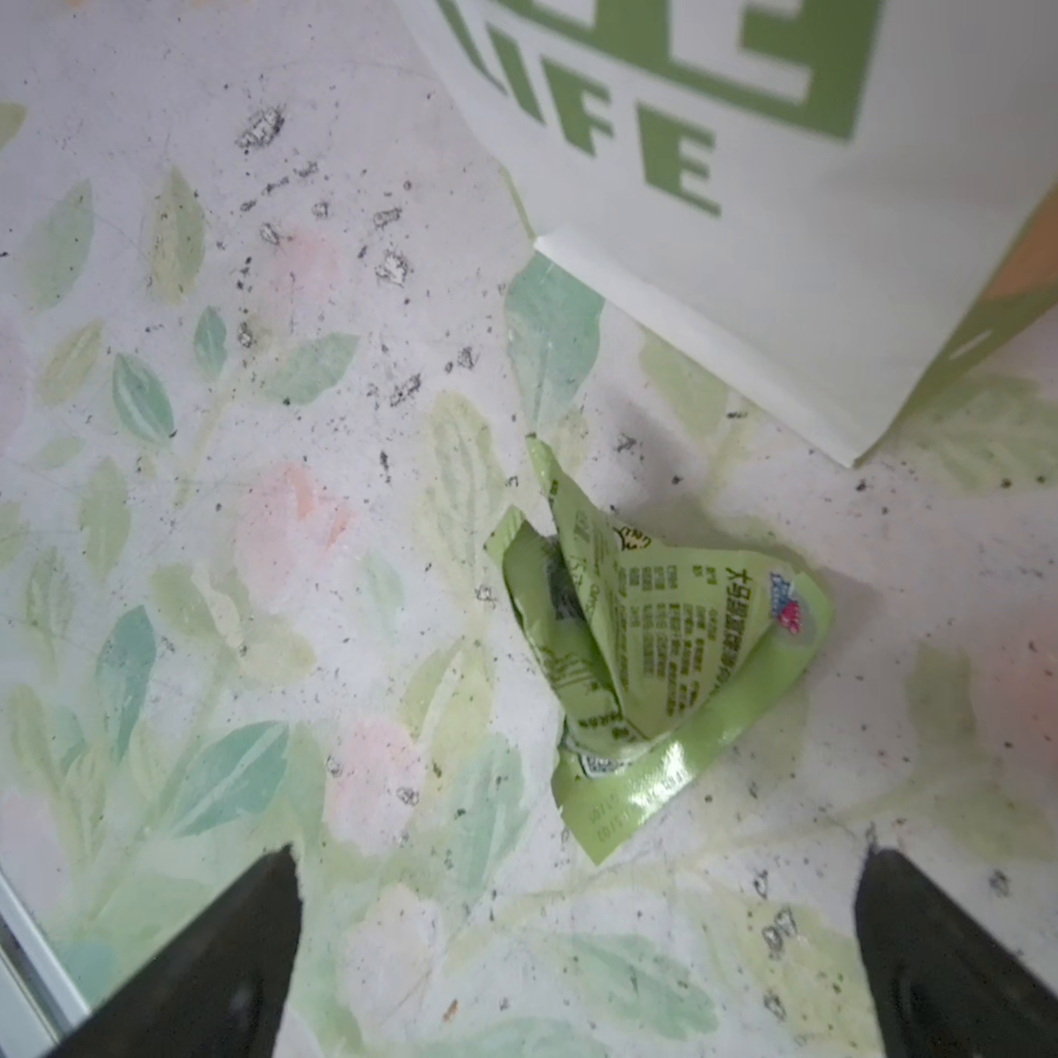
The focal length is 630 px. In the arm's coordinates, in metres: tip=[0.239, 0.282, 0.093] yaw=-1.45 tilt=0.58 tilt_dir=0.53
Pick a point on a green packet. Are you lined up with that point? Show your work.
Green packet: at (674, 638)
Where the gripper would land: (643, 752)
Gap right in the image ≈ 0.011 m
Gap up in the image ≈ 0.030 m
Image right, in the arm's axes = (cos(yaw), sin(yaw)) = (cos(-1.45), sin(-1.45)) = (0.121, -0.993)
Image up, in the arm's axes = (-sin(yaw), cos(yaw)) = (0.993, 0.121)
Move = gap right × image right + gap up × image up = 0.011 × (0.121, -0.993) + 0.030 × (0.993, 0.121) = (0.031, -0.007) m
New position = tip + move = (0.239, 0.282) + (0.031, -0.007) = (0.270, 0.275) m
Distance to move = √(0.031² + (-0.007)²) = 0.032 m
Lined up (within 0.02 m)? 0.032 ≥ 0.02, so no
